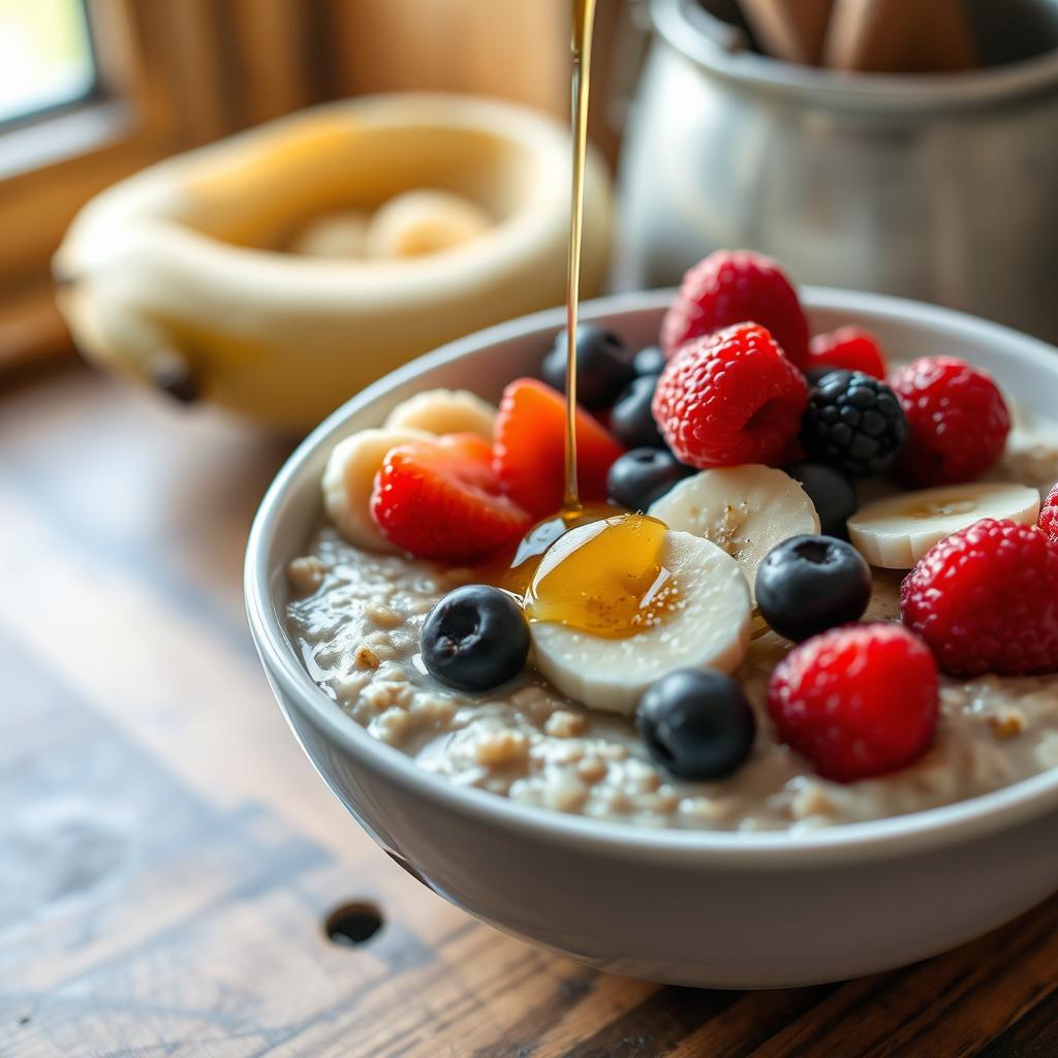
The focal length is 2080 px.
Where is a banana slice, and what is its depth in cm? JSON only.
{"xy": [659, 644], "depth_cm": 30.4}
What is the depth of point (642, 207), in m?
0.460
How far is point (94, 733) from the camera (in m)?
0.392
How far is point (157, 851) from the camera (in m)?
0.363
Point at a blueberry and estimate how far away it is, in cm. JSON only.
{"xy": [697, 723], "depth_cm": 28.1}
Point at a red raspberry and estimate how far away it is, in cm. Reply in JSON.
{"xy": [857, 701], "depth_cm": 28.0}
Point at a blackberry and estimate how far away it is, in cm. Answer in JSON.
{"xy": [853, 425], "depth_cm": 32.4}
